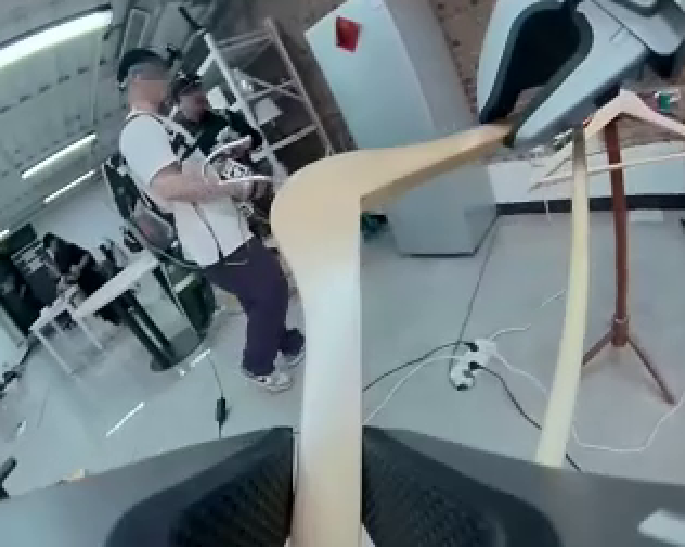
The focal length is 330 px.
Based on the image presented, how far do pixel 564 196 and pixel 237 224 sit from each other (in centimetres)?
190.7

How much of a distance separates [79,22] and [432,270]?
2.942 m

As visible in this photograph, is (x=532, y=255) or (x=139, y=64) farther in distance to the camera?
(x=532, y=255)

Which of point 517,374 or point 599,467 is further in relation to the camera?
point 517,374

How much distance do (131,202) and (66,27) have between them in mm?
1759

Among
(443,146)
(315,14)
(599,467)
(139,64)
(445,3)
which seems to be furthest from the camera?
(315,14)

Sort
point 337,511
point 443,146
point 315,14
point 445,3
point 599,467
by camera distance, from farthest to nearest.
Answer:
point 315,14
point 445,3
point 599,467
point 443,146
point 337,511

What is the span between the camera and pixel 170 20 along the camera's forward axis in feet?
8.039

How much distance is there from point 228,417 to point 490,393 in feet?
4.220

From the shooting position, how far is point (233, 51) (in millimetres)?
2179

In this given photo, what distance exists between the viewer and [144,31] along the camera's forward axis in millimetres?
2280

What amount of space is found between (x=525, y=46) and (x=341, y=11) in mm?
1707

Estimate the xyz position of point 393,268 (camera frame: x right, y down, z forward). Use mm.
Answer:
(347, -37, 2218)

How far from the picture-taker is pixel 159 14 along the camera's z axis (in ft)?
7.248

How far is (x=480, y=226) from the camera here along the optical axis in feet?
6.393

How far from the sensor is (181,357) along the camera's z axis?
240.2cm

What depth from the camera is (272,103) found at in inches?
98.85

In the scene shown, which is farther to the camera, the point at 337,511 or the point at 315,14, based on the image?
the point at 315,14

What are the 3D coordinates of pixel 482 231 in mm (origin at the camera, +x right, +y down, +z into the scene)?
(879, -262, 1977)

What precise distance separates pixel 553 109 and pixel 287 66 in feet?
9.671

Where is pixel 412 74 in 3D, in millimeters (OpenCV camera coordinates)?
(348, -951, 1420)

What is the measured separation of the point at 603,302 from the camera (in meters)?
1.220

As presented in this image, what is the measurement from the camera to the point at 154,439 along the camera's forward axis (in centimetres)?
166.1
